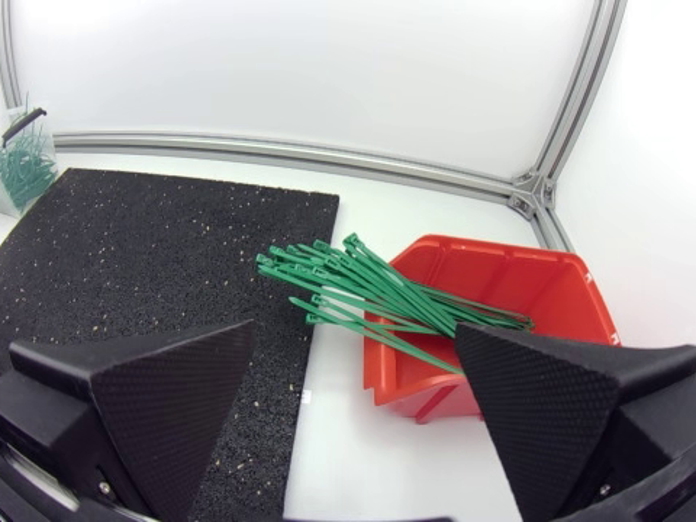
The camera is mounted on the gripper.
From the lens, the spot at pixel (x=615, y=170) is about 35.2 cm away.
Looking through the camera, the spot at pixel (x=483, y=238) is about 50.0 cm away.
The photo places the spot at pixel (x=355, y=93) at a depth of 50.5 cm.
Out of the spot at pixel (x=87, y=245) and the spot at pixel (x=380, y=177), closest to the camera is the spot at pixel (x=87, y=245).
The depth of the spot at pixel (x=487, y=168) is 57.5 cm.
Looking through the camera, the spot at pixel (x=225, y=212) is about 45.4 cm away.
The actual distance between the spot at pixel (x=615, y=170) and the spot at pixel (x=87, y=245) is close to 78.7 cm.
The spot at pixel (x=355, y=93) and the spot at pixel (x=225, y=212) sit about 29.0 cm from each other.
